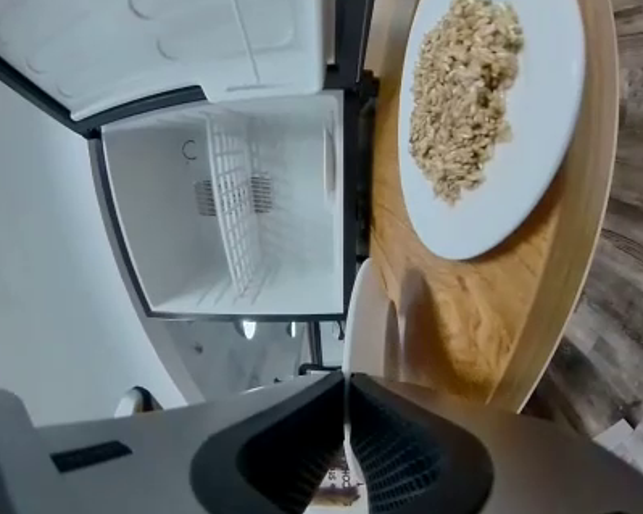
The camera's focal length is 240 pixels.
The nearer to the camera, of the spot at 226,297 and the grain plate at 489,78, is the grain plate at 489,78.
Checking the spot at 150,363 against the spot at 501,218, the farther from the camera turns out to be the spot at 150,363.
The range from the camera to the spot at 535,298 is 62 millimeters.
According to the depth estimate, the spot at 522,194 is 55 millimeters from the camera.
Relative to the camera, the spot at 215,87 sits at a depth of 226 millimeters.
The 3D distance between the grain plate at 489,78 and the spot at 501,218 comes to 50 millimeters.
